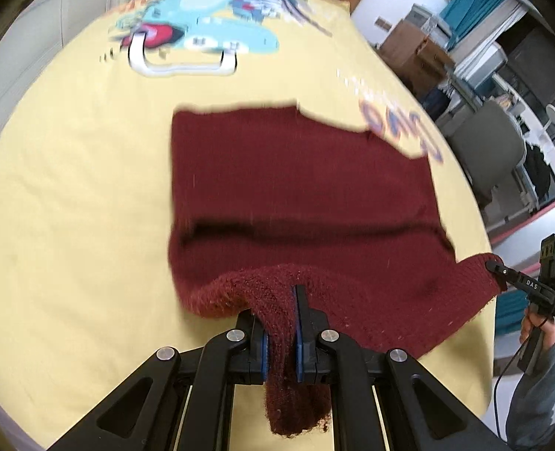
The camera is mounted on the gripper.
The distance between the lens and the surface at (249, 162) is 26.1 cm.
The surface at (138, 100) is at a depth of 25.9 cm.
From the viewpoint of this photo, the surface at (444, 73) is 122.4 cm away.
From the viewpoint of this photo, the surface at (134, 170) is 22.0 cm away.
Comparing the surface at (358, 411) with the surface at (264, 105), the nearer to the camera is the surface at (358, 411).
Relative to the camera, the surface at (448, 370) sits at a depth of 25.3 cm.
